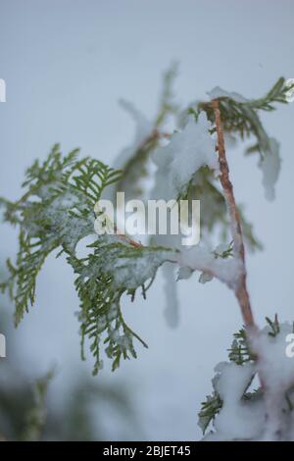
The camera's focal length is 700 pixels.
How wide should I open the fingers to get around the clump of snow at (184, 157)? A grasp on the clump of snow at (184, 157) requires a jaw opening of about 3.0cm.
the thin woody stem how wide The thin woody stem measures 0.5cm across.
